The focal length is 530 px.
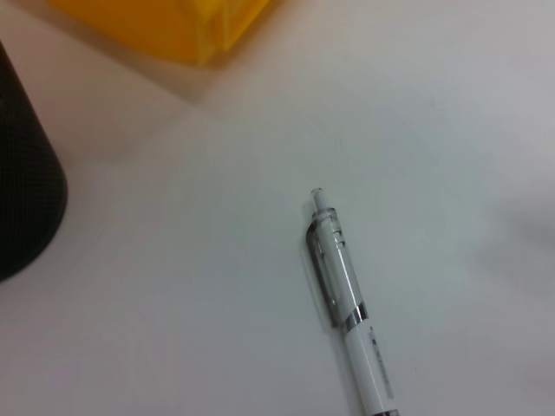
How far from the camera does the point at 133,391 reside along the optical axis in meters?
0.20

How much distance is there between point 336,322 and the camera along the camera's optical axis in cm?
21.3

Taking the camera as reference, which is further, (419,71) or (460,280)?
(419,71)

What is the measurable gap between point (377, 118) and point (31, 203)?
16.0cm

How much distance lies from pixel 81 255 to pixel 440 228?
0.509 feet

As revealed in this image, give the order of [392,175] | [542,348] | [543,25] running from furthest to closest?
[543,25] → [392,175] → [542,348]

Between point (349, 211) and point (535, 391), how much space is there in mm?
101

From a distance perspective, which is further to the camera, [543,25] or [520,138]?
[543,25]

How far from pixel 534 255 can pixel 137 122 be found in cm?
18.9

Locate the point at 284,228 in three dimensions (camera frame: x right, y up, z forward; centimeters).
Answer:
(0.5, -0.8, 23.1)

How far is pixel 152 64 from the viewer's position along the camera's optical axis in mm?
266

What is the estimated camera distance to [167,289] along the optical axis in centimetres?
21.5

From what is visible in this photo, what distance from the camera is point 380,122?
26.0 cm

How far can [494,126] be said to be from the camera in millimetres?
264

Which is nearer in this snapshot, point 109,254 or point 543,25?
point 109,254

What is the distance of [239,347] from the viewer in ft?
0.68

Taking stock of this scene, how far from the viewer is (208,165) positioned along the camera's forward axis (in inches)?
9.53

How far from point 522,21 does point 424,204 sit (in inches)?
5.41

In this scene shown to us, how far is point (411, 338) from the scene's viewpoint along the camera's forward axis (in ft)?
0.70

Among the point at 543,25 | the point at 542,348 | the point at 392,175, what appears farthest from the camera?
the point at 543,25

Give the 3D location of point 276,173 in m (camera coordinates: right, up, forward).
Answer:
(0.002, 0.017, 0.243)

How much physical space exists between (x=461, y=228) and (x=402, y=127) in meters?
0.06

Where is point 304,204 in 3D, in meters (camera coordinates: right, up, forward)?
(0.015, 0.002, 0.237)
